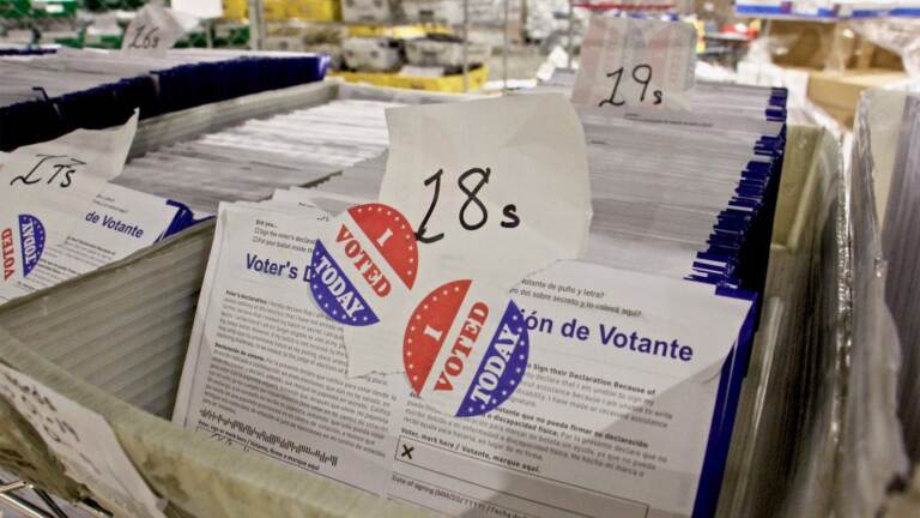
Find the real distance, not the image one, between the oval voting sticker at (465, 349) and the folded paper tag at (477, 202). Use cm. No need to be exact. 6cm
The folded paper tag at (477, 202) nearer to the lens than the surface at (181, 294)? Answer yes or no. yes
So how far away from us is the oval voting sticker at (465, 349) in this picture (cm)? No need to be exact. 35cm
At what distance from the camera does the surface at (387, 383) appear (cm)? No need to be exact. 36cm
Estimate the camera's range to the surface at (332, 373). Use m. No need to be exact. 0.37m
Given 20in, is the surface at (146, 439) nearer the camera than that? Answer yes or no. yes
